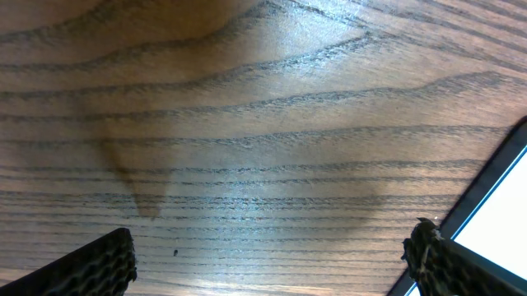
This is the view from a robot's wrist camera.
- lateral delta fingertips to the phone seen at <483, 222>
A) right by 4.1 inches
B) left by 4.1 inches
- A
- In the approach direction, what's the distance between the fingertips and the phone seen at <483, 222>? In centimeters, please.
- 2.6 centimeters
